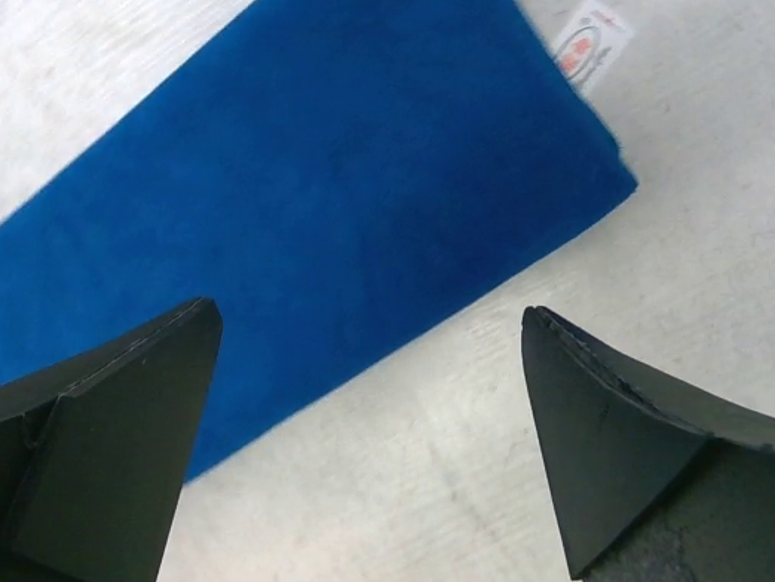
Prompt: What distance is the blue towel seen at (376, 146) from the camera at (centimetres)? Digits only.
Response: 24.4

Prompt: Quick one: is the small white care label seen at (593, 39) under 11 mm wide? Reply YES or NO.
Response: NO

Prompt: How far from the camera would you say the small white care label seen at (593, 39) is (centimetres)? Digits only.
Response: 23.4

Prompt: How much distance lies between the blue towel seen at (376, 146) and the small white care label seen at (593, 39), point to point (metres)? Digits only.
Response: 0.097

